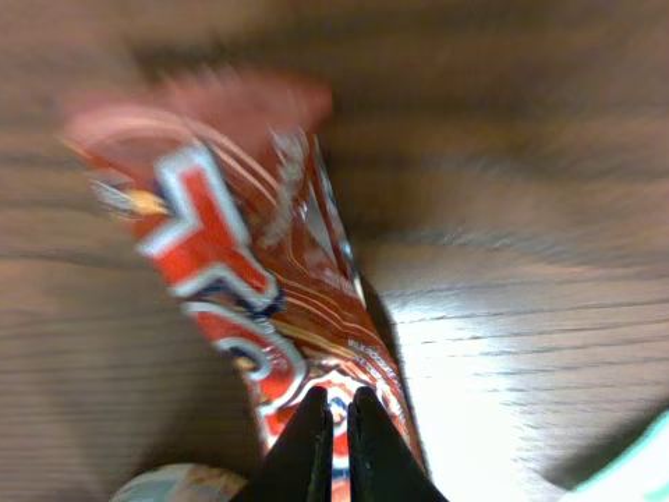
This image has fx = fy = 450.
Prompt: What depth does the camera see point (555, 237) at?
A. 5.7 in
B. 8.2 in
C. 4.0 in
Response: C

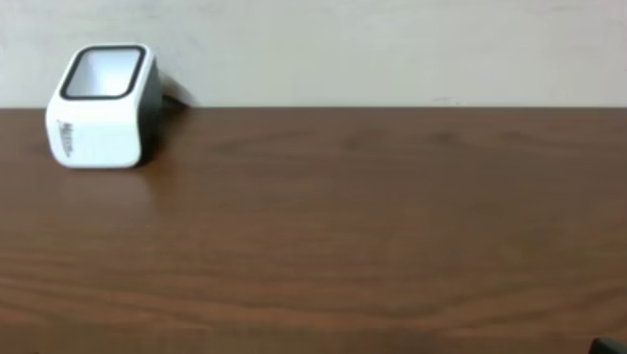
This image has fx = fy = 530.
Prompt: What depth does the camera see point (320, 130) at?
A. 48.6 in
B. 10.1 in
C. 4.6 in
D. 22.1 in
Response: D

